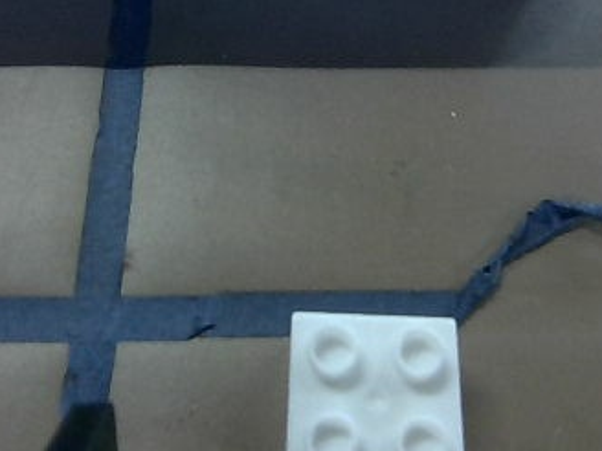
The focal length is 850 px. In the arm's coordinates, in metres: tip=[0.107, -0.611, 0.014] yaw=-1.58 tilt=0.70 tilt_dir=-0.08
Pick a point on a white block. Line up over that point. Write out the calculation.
White block: pixel (375, 424)
Going straight down, the gripper lands at: (372, 422)
Error right in the image ≈ 0.000 m
Error up in the image ≈ -0.002 m
Image right, in the arm's axes = (cos(yaw), sin(yaw)) = (cos(-1.58), sin(-1.58)) = (-0.009, -1.000)
Image up, in the arm's axes = (-sin(yaw), cos(yaw)) = (1.000, -0.009)
Move = error right × image right + error up × image up = 0.000 × (-0.009, -1.000) + (-0.002) × (1.000, -0.009) = (-0.002, 0.000) m
Goal = tip + move = (0.107, -0.611) + (-0.002, 0.000) = (0.105, -0.611) m
Distance to move = √((-0.002)² + 0.000²) = 0.002 m
Already lined up (within 0.02 m)? 0.002 < 0.02, so yes
